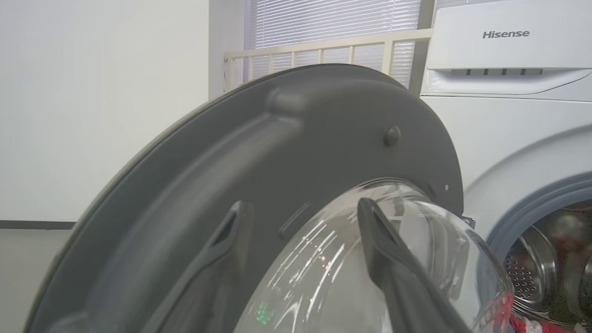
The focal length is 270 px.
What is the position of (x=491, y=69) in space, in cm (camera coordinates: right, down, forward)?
(27.1, -13.4, 35.7)

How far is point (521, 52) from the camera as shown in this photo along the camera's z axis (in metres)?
0.331

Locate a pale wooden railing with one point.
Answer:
(327, 44)

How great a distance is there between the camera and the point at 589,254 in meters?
0.563

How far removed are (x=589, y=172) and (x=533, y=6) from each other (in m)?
0.224

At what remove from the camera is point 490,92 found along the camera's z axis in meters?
0.358

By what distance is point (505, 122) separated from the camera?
13.75 inches

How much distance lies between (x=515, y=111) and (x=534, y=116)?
0.023 m

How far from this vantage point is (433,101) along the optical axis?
0.401m

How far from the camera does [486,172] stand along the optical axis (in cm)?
37.8

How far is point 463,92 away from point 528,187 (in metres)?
0.159

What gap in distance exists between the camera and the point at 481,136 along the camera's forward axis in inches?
14.47

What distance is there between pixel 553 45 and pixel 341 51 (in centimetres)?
89.9

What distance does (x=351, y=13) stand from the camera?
48.16 inches

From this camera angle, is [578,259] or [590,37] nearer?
[590,37]

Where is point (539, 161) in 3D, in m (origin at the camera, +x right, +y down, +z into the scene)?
(0.327, -0.006, 0.342)

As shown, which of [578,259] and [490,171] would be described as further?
[578,259]
